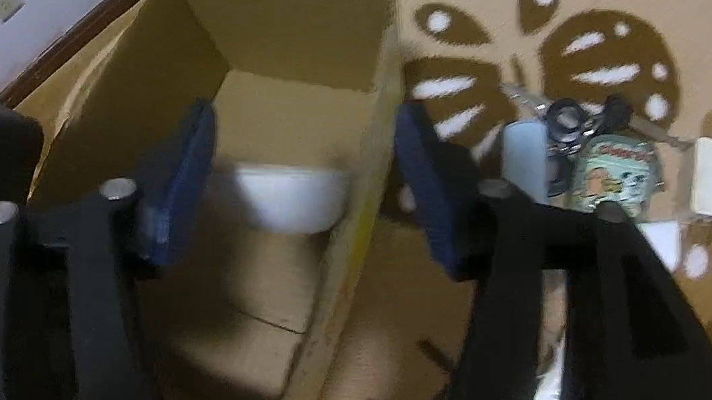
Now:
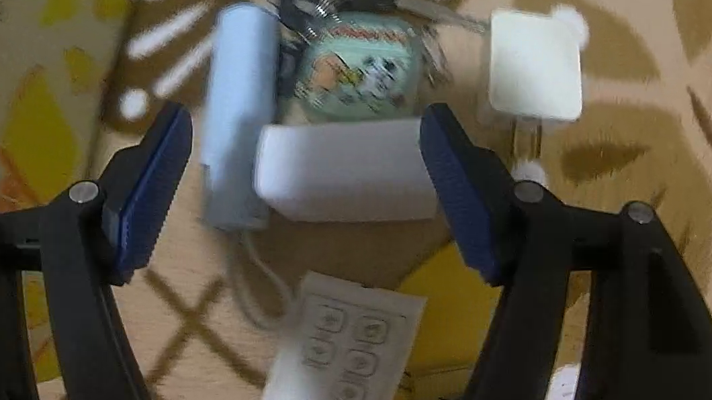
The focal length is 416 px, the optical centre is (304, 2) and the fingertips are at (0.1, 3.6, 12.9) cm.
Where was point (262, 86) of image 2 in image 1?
[545, 189]
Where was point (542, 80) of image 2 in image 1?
out of view
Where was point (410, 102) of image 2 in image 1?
[649, 206]
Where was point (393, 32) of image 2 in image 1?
[640, 152]
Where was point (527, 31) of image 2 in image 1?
out of view
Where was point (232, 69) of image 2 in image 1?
[529, 176]
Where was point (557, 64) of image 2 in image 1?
out of view
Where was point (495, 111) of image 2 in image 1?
[694, 212]
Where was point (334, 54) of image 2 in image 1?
[602, 168]
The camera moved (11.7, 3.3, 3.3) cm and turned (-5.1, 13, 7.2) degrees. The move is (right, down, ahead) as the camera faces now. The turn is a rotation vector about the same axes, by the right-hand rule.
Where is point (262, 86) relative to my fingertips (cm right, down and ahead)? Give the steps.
Match in image 1: (545, 189)
Lens distortion: too large to triangulate
Estimated depth: about 18.3 cm
Right of the camera = (x - centre x) * depth / focal length = (262 - 304) * 18.3 / 416 = -1.8 cm
Down from the camera = (y - centre y) * depth / focal length = (86 - 2) * 18.3 / 416 = 3.7 cm
From the fingertips = (right, down, depth) - fingertips = (-1.8, 3.7, 18.3) - (0.1, 3.6, 12.9) = (-1.9, 0.1, 5.4) cm
Would closing now pinch that exact spot? no
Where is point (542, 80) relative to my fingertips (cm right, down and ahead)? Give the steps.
Match in image 1: out of view, so can't triangulate
Estimated depth: about 15.1 cm
Right of the camera: about 10.0 cm
Down from the camera: about 3.3 cm
From the fingertips = (right, down, depth) - fingertips = (10.0, 3.3, 15.1) - (0.1, 3.6, 12.9) = (9.9, -0.3, 2.2) cm
Would closing now pinch that exact spot? no
